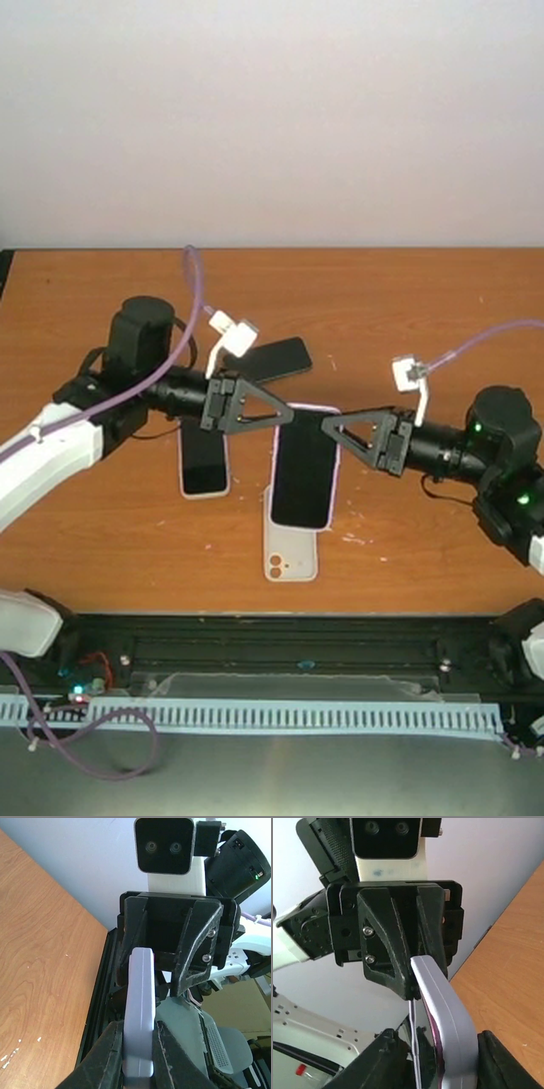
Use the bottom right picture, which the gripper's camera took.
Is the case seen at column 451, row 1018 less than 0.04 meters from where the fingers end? yep
